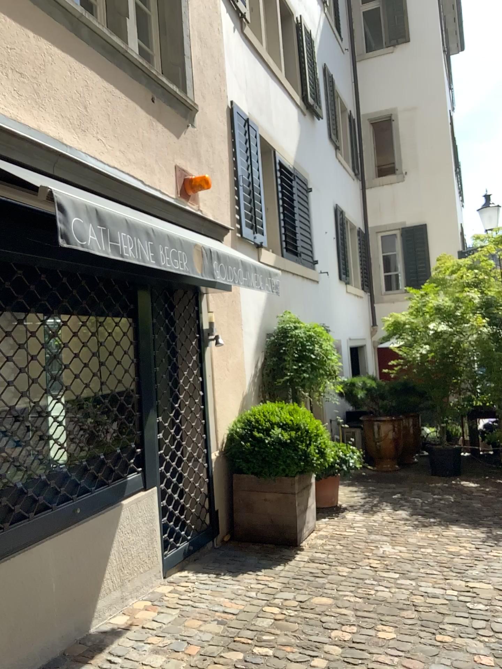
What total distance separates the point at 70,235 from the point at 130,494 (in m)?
2.04

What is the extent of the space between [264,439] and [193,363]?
2.81ft

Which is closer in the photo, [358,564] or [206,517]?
[358,564]

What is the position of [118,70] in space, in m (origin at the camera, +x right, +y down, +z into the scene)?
(-0.88, -1.72, 3.67)

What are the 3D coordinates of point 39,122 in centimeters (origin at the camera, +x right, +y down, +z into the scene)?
(-112, -110, 294)

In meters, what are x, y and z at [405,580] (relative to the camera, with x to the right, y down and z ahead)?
(1.01, 1.64, 3.69)

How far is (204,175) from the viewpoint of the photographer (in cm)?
467

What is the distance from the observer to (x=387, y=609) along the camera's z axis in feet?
10.7

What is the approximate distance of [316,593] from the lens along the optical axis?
3.55 meters

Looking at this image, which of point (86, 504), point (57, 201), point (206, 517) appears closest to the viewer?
point (57, 201)

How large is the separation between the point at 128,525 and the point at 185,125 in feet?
10.2

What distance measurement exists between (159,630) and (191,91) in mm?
4026

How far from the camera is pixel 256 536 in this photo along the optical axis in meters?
4.73

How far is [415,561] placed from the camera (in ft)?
13.3

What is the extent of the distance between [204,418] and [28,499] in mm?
2103

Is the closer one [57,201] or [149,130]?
[57,201]

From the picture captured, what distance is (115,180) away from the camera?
3270 mm

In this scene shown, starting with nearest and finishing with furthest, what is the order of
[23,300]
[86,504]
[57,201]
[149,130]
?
[57,201] → [23,300] → [86,504] → [149,130]

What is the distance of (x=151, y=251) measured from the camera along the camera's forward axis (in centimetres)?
265

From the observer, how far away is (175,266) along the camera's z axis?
2.89 m

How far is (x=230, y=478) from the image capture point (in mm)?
4746

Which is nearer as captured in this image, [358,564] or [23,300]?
[23,300]

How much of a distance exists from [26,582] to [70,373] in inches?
43.7
